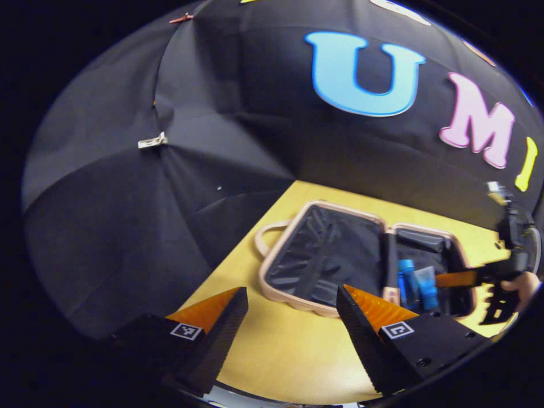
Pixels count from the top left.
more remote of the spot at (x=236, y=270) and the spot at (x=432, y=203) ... The spot at (x=432, y=203)
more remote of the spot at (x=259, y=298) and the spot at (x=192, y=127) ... The spot at (x=192, y=127)
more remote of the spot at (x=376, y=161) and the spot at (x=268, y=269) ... The spot at (x=376, y=161)
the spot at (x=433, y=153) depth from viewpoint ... 36.0 cm
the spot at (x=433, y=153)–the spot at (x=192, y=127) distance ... 75.0 cm
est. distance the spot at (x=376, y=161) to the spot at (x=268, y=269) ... 46.4 cm
